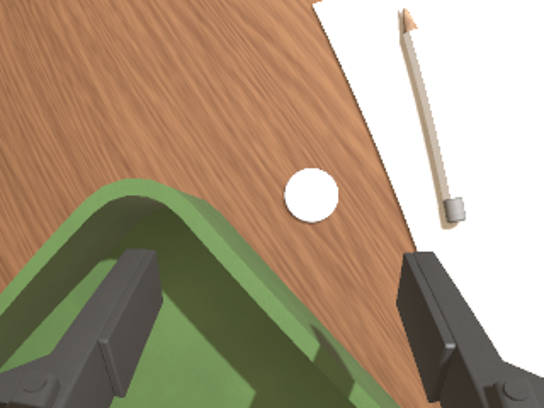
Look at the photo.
* **the coin at (311, 194) camera depth (inches):** 7.8
* **point (286, 60) distance to camera (inches):** 8.1
* **the coin at (311, 194) distance from the pencil at (434, 119) (inches):** 2.6
